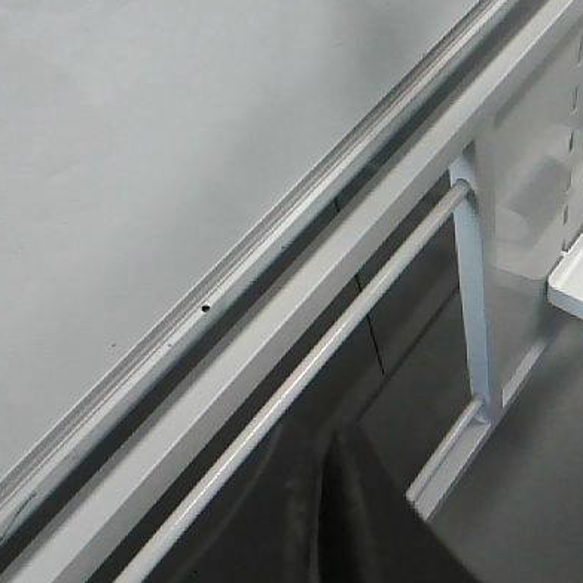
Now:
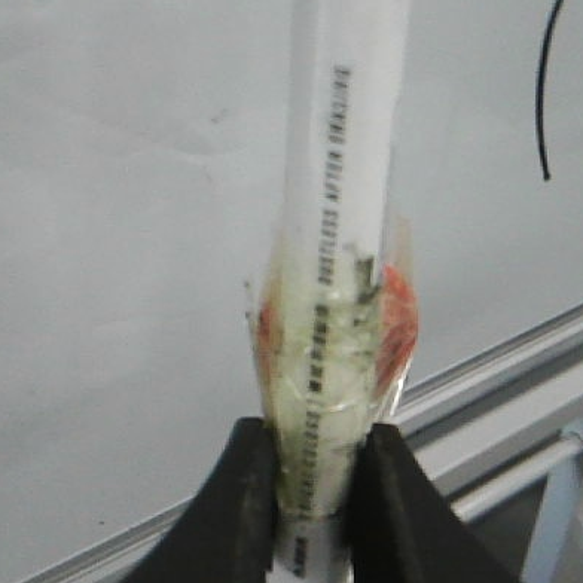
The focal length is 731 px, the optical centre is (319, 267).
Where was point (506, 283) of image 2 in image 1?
[355, 57]
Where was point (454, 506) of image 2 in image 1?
[385, 264]
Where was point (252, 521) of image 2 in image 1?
on the gripper
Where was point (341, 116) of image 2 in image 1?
out of view
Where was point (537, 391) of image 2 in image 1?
[416, 147]
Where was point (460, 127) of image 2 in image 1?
out of view
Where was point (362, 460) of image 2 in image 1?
on the gripper
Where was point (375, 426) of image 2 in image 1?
on the gripper
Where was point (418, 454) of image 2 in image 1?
[340, 226]
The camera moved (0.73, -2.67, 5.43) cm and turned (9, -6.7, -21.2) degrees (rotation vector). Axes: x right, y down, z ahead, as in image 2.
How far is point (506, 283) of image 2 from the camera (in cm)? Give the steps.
Same point in image 1: (355, 57)
Lens distortion: small
Corrected for the turn = (355, 57) rotated by (-9, 6.7, 21.2) degrees = (490, 214)
Parallax in y = 214 - 283 = -69 px
Pixels from centre = 214 - 267 = -53 px
Depth = (focal length · move down - pixels from centre · move ahead) / parallax = (731 · (-2.67) - (-53) · 5.43) / (-69) = (-1951.77 - (-287.79)) / (-69) = -1663.98 / (-69) = 24.1 cm
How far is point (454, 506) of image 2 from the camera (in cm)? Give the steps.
Same point in image 1: (385, 264)
Lens distortion: small
Corrected for the turn = (385, 264) rotated by (-9, 6.7, 21.2) degrees = (447, 419)
Parallax in y = 419 - 506 = -87 px
Pixels from centre = 419 - 267 = 152 px
Depth = (focal length · move down - pixels from centre · move ahead) / parallax = (731 · (-2.67) - 152 · 5.43) / (-87) = (-1951.77 - 825.36) / (-87) = -2777.13 / (-87) = 31.9 cm
